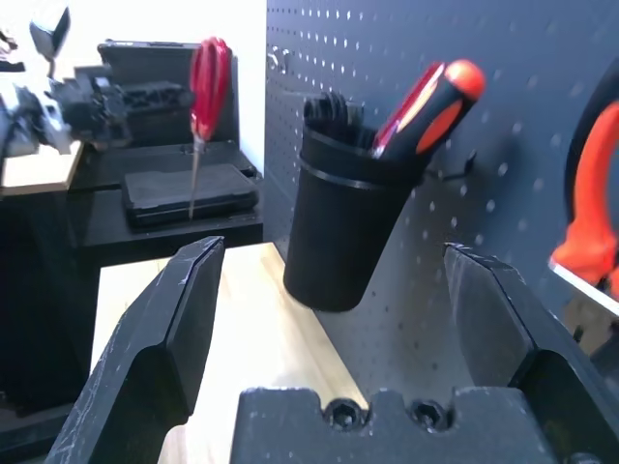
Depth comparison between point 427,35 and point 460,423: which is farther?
Point 427,35, it's more distant.
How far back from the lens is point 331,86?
It's 41.6cm away.
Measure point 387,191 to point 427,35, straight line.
About 13.3cm, straight-line.
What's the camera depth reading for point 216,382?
Depth: 43.7cm.
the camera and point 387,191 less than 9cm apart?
No
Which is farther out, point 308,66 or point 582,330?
Point 308,66 is further.
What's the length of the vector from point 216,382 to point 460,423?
Straight line: 42.5cm.
